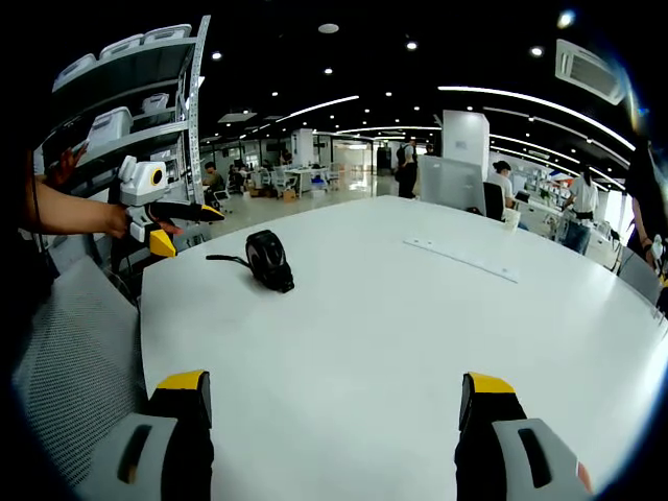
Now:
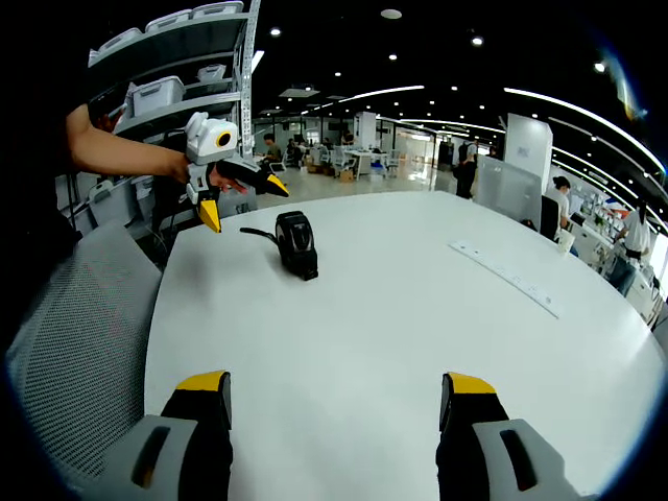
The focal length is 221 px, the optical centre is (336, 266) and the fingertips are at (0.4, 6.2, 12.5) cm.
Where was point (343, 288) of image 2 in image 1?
[321, 294]
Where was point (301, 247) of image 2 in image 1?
[275, 263]
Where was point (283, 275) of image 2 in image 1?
[259, 291]
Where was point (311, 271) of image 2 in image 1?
[288, 283]
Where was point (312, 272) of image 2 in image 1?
[289, 284]
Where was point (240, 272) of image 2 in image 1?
[217, 295]
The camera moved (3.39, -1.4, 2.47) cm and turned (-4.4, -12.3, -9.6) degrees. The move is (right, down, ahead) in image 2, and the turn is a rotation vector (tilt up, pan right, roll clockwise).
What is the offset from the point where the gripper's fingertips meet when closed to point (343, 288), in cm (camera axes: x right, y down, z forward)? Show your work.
In image 1: (321, 294)
Lens distortion: small
Corrected for the turn = (321, 294) rotated by (4.4, 12.3, 9.6) degrees = (365, 278)
Shift in x = 365 − 343 = 22 px
Pixels from centre = 365 − 336 = 29 px
Depth = (focal length × move right − pixels from centre × move ahead) ÷ shift = (221 × 3.39 − 29 × 2.47) ÷ 22 = (749.19 − 71.63) ÷ 22 = 677.56 ÷ 22 = 30.8 cm
Right of the camera = (x − centre x) × depth ÷ focal length = (343 − 336) × 30.8 ÷ 221 = 1.0 cm
Down from the camera = (y − centre y) × depth ÷ focal length = (288 − 266) × 30.8 ÷ 221 = 3.1 cm
From the fingertips = (right, down, depth) − fingertips = (1.0, 3.1, 30.8) − (0.4, 6.2, 12.5) = (0.6, -3.1, 18.3) cm
Between the fingers? no
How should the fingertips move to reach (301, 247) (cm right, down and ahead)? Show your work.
In image 1: (275, 263)
Lens distortion: small
Corrected for the turn = (275, 263) rotated by (4.4, 12.3, 9.6) degrees = (326, 240)
Shift in x = 326 − 301 = 25 px
Pixels from centre = 326 − 336 = -10 px
Depth = (focal length × move right − pixels from centre × move ahead) ÷ shift = (221 × 3.39 − (-10) × 2.47) ÷ 25 = (749.19 − (-24.7)) ÷ 25 = 773.89 ÷ 25 = 31.0 cm
Right of the camera = (x − centre x) × depth ÷ focal length = (301 − 336) × 31.0 ÷ 221 = -4.9 cm
Down from the camera = (y − centre y) × depth ÷ focal length = (247 − 266) × 31.0 ÷ 221 = -2.7 cm
From the fingertips = (right, down, depth) − fingertips = (-4.9, -2.7, 31.0) − (0.4, 6.2, 12.5) = (-5.3, -8.9, 18.5) cm
Between the fingers? no
